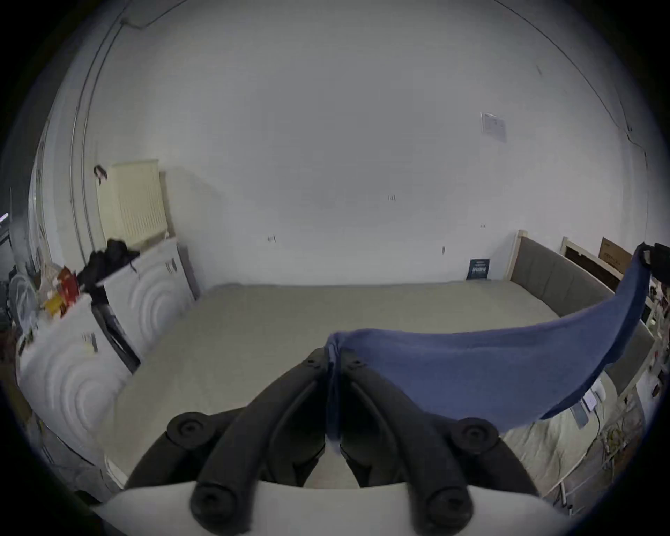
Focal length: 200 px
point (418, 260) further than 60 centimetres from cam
Yes
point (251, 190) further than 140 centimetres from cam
No
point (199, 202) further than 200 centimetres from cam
No
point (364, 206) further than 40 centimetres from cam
Yes
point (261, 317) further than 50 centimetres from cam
Yes
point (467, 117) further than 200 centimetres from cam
No
